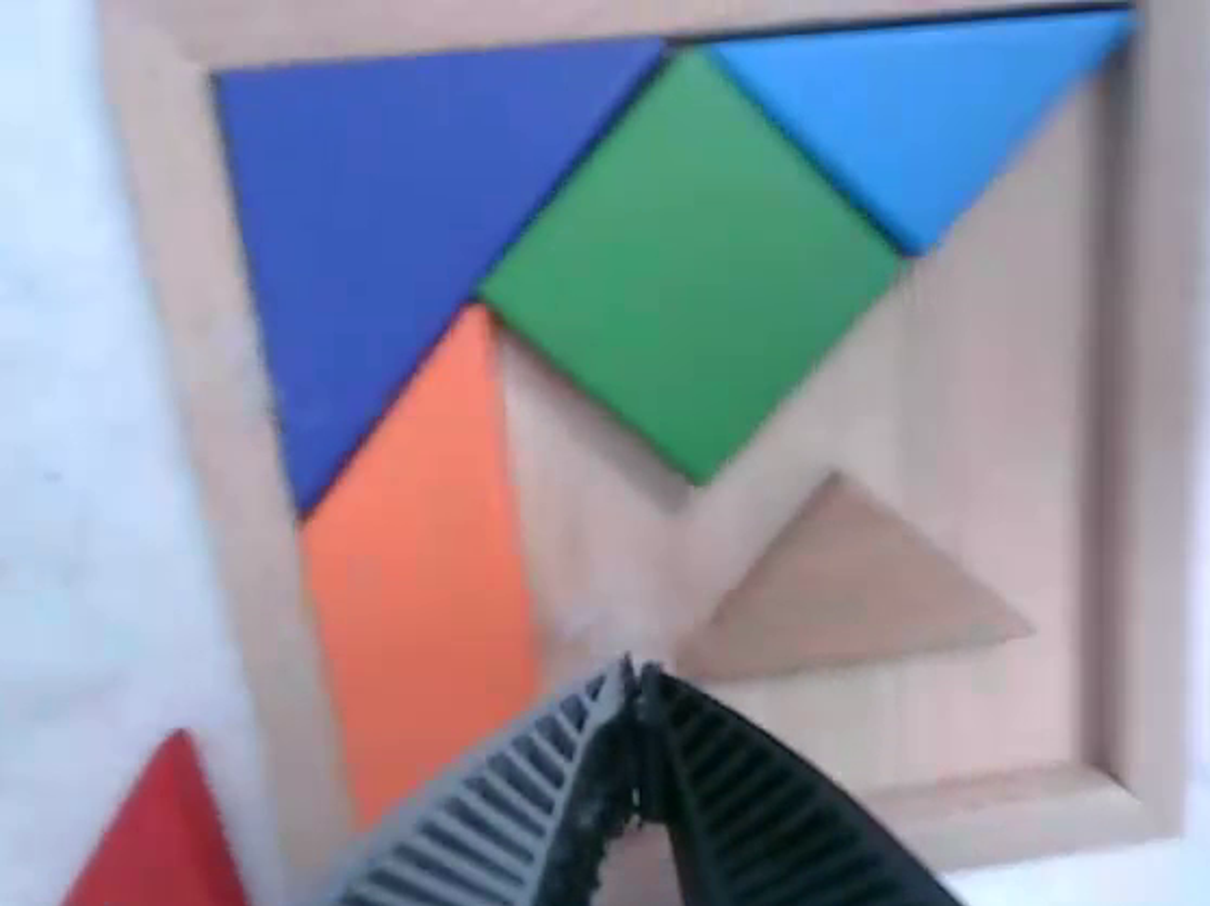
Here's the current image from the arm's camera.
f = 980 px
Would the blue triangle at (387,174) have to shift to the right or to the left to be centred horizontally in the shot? right
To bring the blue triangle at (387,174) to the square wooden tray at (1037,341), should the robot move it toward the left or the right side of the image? right
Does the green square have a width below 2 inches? yes
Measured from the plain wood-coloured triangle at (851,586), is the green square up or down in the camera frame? up
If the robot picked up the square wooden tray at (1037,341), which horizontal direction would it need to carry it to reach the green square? left
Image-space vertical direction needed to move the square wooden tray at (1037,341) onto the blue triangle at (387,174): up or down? up
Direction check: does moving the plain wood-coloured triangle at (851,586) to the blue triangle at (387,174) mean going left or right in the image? left
